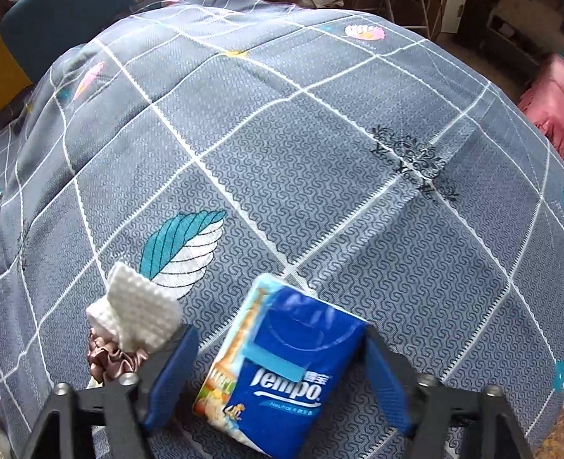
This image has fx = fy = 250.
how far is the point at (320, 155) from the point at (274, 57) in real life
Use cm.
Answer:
14.4
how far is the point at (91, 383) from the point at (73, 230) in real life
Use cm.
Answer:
12.8
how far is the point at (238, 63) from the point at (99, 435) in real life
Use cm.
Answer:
33.8
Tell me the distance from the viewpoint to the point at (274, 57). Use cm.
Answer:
21.7
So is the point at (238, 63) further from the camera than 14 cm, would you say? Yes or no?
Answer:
Yes.
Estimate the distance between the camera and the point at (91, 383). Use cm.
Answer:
11.3
